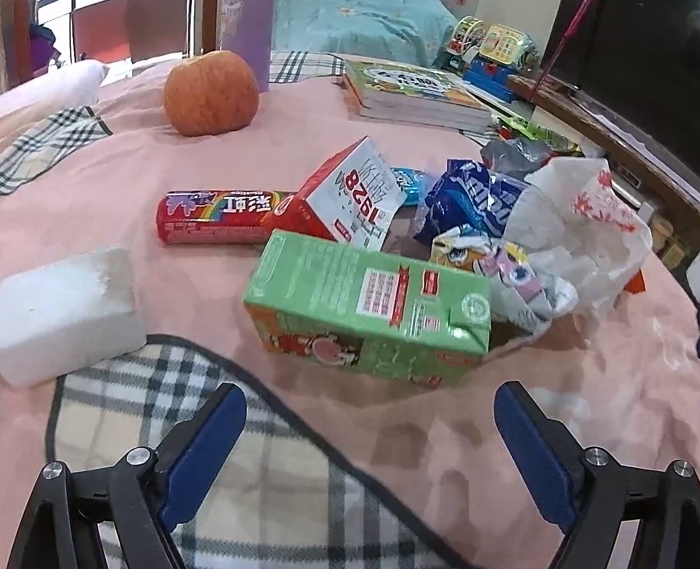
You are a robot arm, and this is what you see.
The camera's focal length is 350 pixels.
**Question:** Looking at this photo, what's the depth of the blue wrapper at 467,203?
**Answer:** 17.3 cm

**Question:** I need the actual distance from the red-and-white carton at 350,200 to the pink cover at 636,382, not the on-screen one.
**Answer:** 20.3 cm

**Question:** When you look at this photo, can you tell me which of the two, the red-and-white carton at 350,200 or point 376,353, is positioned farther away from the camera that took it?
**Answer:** The red-and-white carton at 350,200

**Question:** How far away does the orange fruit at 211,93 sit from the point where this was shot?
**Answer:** 25.6 cm

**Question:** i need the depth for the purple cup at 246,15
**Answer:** 28.9 cm

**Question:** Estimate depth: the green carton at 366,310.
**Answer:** 11.6 cm

